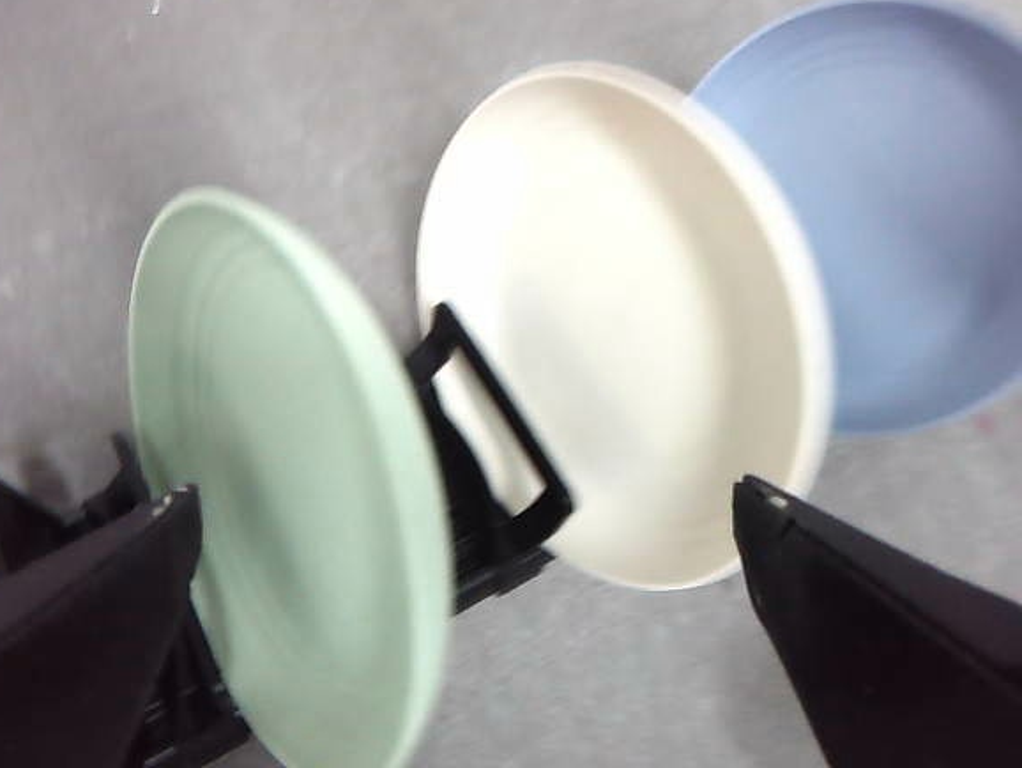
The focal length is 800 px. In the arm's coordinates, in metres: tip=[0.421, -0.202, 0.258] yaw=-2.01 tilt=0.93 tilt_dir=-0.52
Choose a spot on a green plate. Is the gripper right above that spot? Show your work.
Green plate: pixel (289, 483)
Going straight down, the gripper lands at: (436, 625)
Gap right in the picture: about -0.049 m
Gap up in the picture: about 0.061 m
Picture right, in the arm's axes = (cos(yaw), sin(yaw)) = (cos(-2.01), sin(-2.01)) = (-0.425, -0.905)
Picture up, in the arm's axes = (-sin(yaw), cos(yaw)) = (0.905, -0.425)
Move = gap right * picture right + gap up * picture up = -0.049 * (-0.425, -0.905) + 0.061 * (0.905, -0.425) = (0.076, 0.018) m
Target = tip + move = (0.421, -0.202) + (0.076, 0.018) = (0.497, -0.184) m
Length of the move = sqrt(0.076^2 + 0.018^2) = 0.078 m
Lined up (within 0.02 m)? 0.078 >= 0.02, so no
